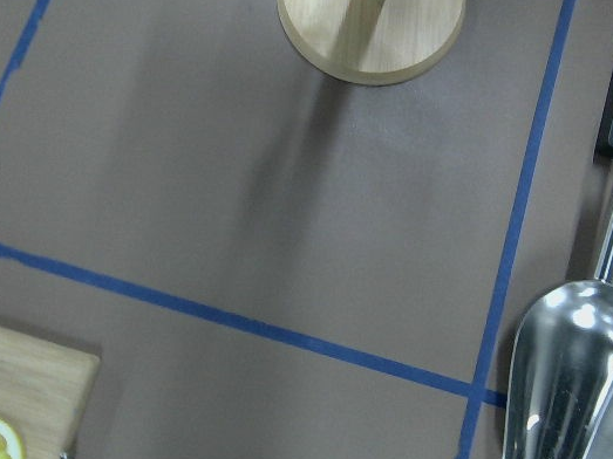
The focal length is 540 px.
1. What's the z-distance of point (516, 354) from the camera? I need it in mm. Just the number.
369
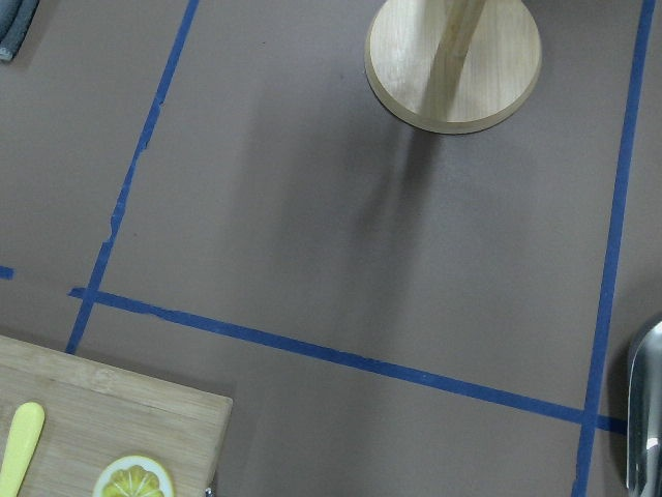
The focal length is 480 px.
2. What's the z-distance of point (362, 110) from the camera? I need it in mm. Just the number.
413
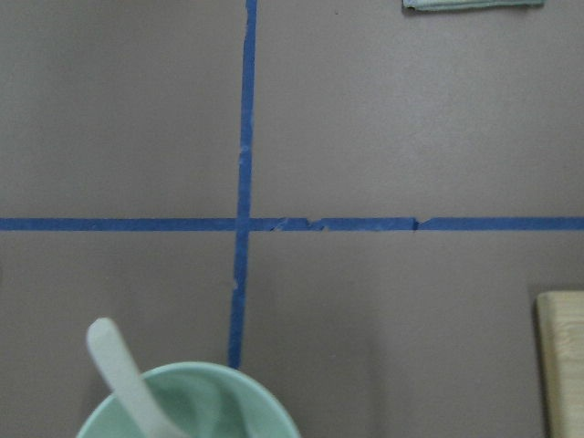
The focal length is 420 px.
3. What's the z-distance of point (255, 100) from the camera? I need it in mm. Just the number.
342
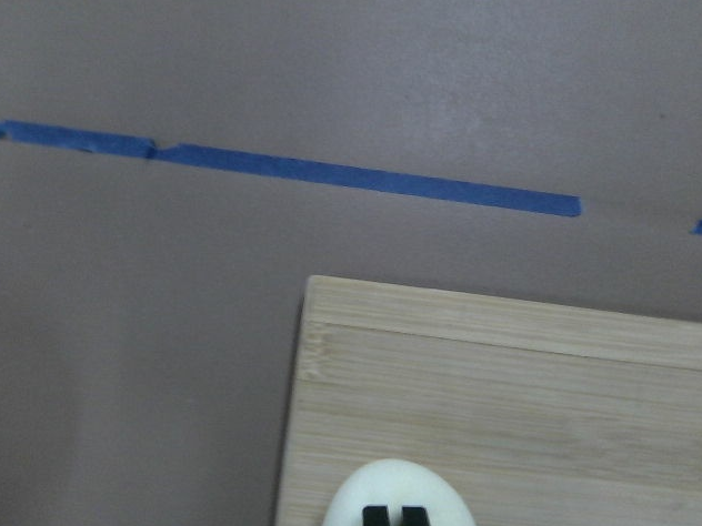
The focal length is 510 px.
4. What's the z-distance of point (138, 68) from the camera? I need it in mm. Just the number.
239
